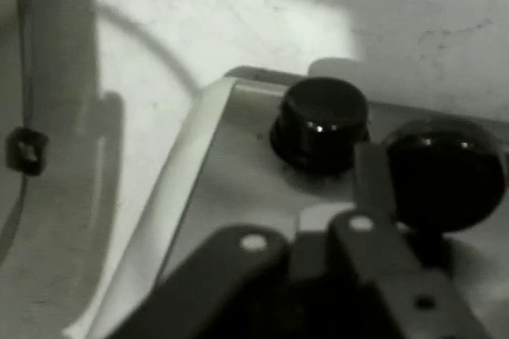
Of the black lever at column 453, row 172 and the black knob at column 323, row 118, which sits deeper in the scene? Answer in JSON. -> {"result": "black knob"}
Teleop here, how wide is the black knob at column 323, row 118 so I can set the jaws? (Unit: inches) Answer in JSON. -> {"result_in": 1.0}
